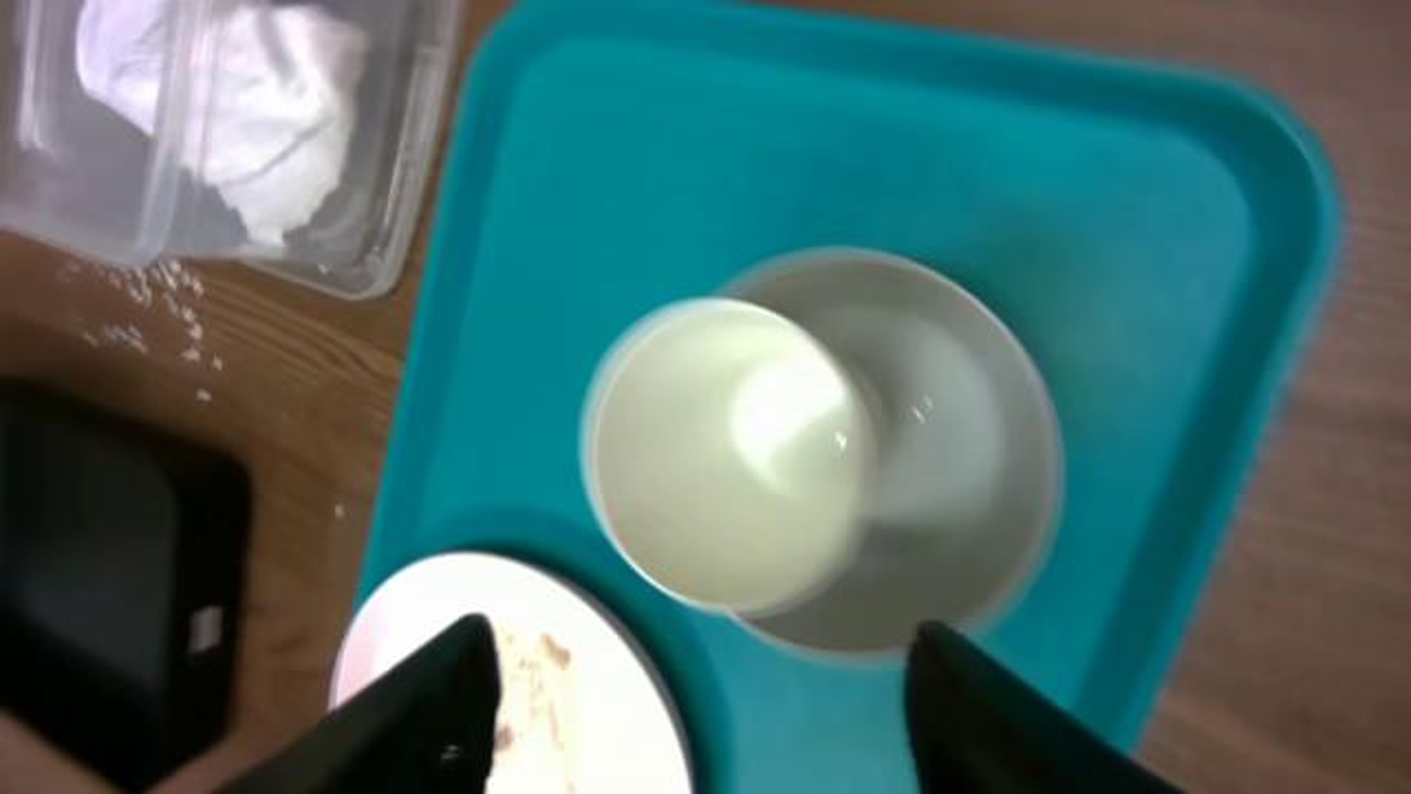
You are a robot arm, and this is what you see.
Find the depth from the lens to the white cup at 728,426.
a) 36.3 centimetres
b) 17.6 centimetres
b)
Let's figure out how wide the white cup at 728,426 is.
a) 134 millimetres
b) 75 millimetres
b)
